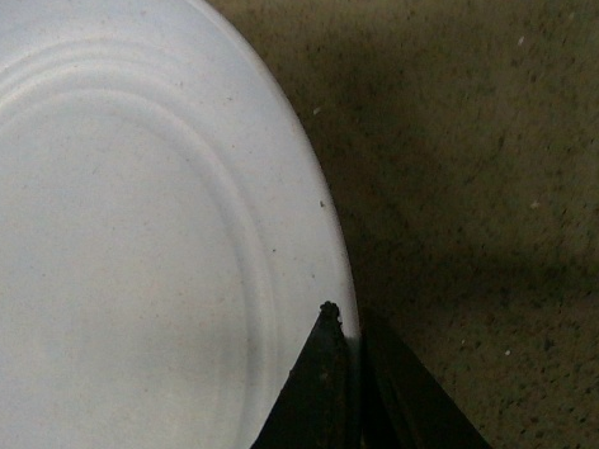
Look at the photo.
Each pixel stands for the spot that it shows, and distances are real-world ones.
Question: distance the point at (493, 344) and the point at (435, 209)
Answer: 6 cm

Question: Any idea how far the point at (250, 370) is from the point at (169, 105)?
Answer: 8 cm

Question: Say the depth of the point at (559, 424).
Answer: 17 cm

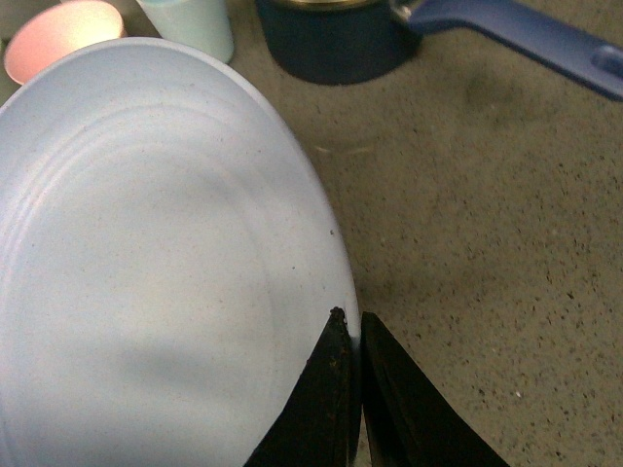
Question: distance the point at (173, 25) and the point at (496, 299)
Answer: 33 cm

Question: Any idea how far the point at (273, 36) is from the point at (143, 102)?
Answer: 20 cm

Question: Say the depth of the point at (43, 137).
Answer: 17 cm

